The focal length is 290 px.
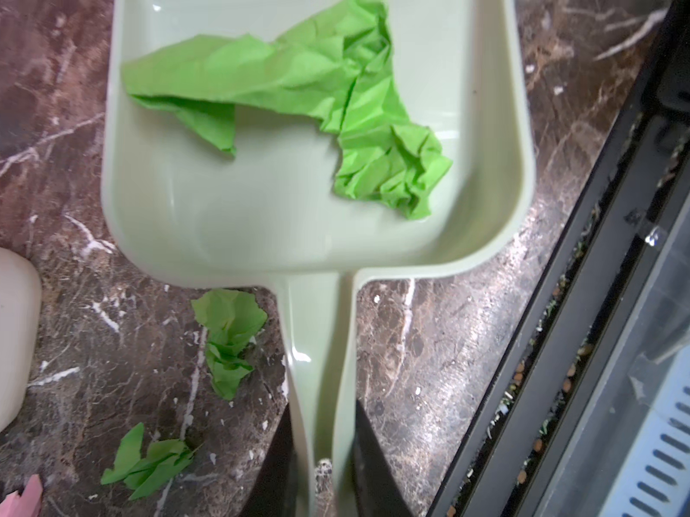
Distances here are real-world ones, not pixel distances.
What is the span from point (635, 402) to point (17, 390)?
1.698 feet

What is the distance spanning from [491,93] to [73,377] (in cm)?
39.0

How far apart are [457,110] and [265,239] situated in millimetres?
80

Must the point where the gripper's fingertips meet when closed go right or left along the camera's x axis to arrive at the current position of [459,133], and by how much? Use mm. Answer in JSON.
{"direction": "right", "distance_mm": 48}

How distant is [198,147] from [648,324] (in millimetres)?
296

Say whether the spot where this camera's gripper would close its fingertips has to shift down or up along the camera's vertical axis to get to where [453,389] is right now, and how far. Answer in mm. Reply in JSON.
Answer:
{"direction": "down", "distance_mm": 45}

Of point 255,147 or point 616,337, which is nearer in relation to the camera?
point 255,147

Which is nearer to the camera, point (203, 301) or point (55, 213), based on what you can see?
point (203, 301)

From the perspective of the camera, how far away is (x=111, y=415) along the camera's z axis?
0.260 m

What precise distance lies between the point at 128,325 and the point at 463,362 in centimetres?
29.8

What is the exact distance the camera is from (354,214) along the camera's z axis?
0.339 ft

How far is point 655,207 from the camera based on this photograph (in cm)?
22.3

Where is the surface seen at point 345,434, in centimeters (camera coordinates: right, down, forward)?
(0.0, 4.0, 7.2)

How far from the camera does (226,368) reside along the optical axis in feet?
0.720

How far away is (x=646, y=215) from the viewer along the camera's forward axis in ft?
0.733

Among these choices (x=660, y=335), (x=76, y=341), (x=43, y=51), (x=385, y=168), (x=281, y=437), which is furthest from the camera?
(x=43, y=51)

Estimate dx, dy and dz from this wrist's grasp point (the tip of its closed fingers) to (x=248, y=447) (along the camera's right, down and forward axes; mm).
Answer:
(-75, 102, 150)

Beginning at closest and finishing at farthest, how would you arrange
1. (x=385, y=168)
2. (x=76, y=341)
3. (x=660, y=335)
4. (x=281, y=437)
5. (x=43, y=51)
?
(x=281, y=437), (x=385, y=168), (x=660, y=335), (x=76, y=341), (x=43, y=51)

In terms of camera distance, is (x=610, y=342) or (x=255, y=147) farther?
(x=610, y=342)

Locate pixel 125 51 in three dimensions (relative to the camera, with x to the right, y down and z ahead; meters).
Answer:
(-0.070, -0.061, 0.085)

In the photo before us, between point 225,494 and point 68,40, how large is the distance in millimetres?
464

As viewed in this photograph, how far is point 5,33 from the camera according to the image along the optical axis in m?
0.303

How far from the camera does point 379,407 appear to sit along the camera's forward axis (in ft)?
0.773

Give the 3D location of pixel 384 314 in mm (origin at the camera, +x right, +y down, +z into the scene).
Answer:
(31, 42, 239)

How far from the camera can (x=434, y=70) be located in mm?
103

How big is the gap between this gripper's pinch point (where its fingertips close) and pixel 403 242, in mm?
61

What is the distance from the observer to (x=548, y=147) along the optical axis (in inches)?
9.20
